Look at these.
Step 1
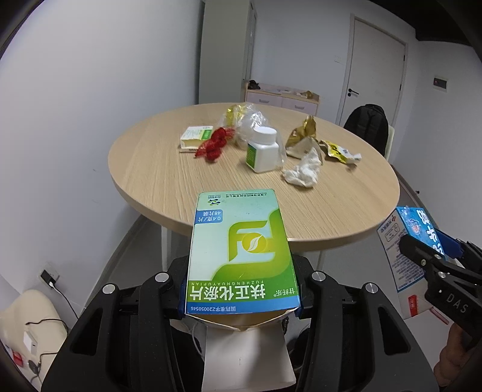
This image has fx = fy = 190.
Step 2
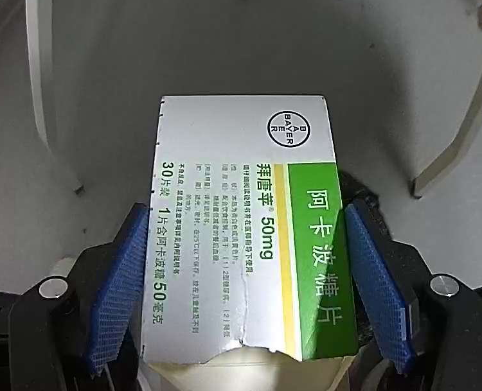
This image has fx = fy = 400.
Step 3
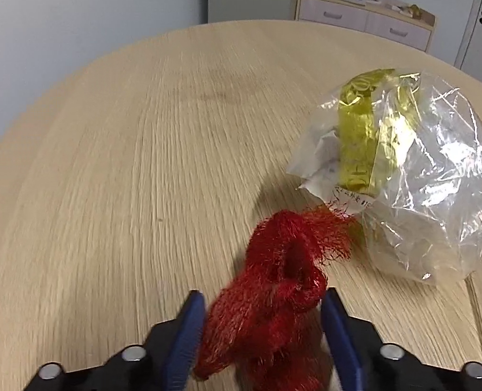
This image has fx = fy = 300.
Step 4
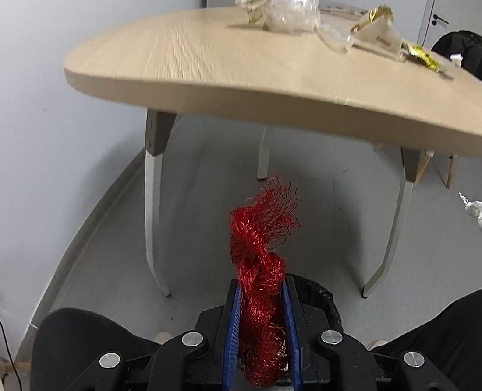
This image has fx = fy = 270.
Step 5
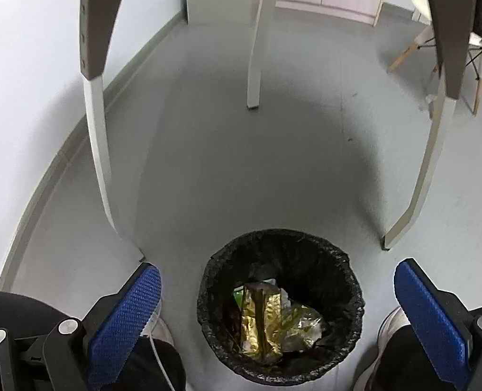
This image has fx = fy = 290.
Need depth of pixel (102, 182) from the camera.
Approx. 48.2 centimetres.
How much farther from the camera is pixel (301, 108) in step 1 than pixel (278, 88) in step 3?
144.1 centimetres.
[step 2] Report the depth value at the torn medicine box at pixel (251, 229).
Approx. 11.4 centimetres.
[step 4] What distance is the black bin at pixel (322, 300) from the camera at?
Approx. 54.6 centimetres.
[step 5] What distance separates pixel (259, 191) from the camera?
Approx. 82.5 centimetres.
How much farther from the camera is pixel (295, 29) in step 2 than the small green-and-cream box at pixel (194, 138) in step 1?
54.9 centimetres.
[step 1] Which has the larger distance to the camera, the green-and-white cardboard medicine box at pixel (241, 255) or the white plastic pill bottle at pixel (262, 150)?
The white plastic pill bottle.
